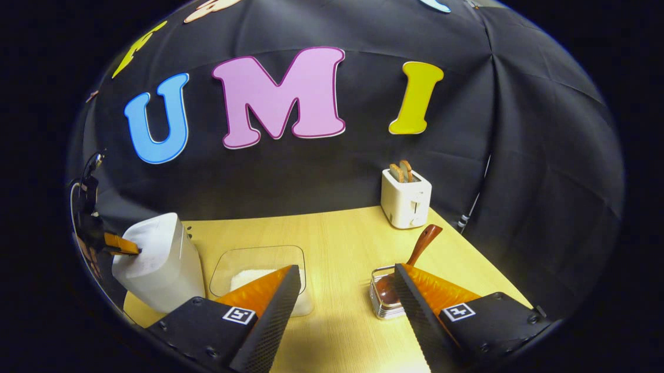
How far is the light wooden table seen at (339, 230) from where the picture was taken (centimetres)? About 60.9 centimetres
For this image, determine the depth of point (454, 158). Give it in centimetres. About 61.2 centimetres
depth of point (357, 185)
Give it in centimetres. About 66.8 centimetres
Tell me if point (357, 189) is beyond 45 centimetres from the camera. Yes
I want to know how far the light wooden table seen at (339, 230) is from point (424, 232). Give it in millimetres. About 363 millimetres
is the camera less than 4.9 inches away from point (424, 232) No
